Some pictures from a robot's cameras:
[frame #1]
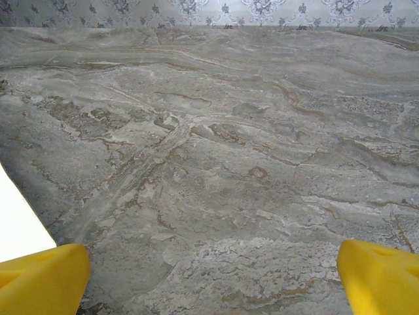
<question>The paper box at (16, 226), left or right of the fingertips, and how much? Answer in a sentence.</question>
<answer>Relative to the jaws, the side-to-side position of the paper box at (16, 226) is 137 mm left.</answer>
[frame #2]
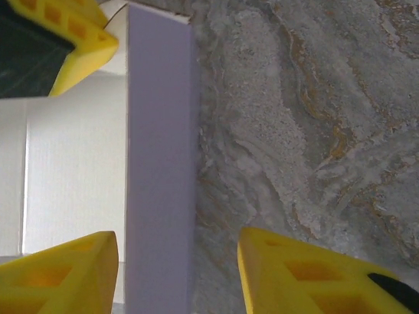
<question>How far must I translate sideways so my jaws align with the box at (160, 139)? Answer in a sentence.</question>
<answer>The lateral move that lines the hand up with the box at (160, 139) is 8 mm left.</answer>
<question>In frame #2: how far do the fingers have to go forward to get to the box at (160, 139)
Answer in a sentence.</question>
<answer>Along the gripper's pointing direction, the box at (160, 139) lies ahead of the fingertips by 55 mm.</answer>
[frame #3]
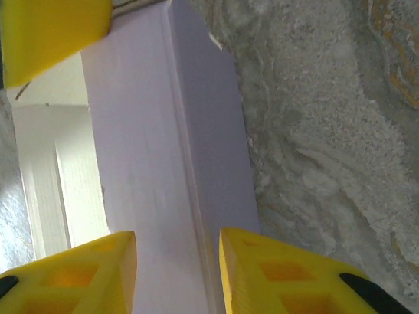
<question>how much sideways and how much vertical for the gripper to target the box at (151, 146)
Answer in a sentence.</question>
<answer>Lining the jaws up with the box at (151, 146) requires a translation of 9 mm left and 25 mm up.</answer>
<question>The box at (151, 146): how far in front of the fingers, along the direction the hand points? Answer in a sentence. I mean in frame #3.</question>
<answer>The fingertips would come level with the box at (151, 146) after a forward move of 18 mm.</answer>
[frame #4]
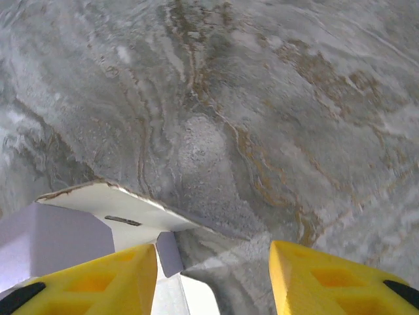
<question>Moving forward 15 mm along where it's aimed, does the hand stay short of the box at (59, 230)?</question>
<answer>Yes.</answer>
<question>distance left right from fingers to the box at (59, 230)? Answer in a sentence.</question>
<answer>With respect to the gripper tips, the lateral displacement of the box at (59, 230) is 80 mm left.</answer>
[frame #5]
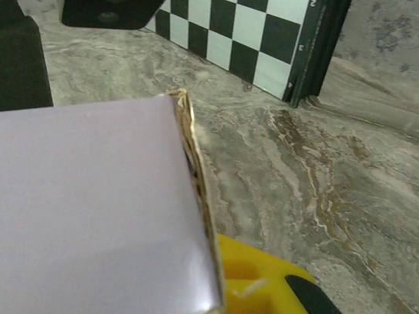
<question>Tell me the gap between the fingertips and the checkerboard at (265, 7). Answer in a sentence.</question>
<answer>The separation between the fingertips and the checkerboard at (265, 7) measures 265 mm.</answer>
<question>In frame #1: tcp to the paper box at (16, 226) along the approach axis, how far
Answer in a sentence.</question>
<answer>Moving straight along its axis, the tool tip reaches the level of the paper box at (16, 226) after 71 mm.</answer>
